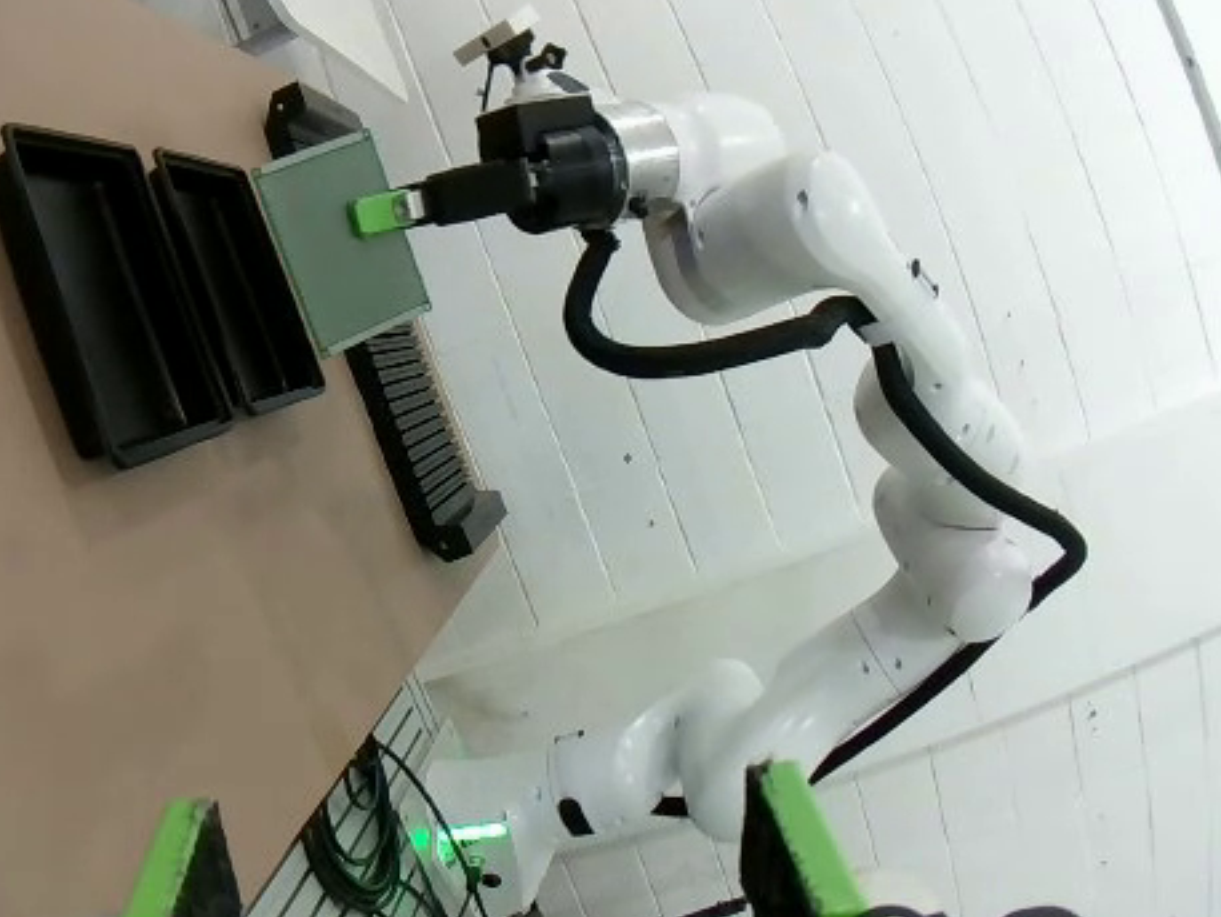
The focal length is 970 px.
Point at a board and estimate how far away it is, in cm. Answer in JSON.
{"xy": [337, 246], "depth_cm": 54.8}
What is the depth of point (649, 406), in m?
2.04
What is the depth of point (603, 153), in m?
0.60
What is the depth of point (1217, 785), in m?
1.98
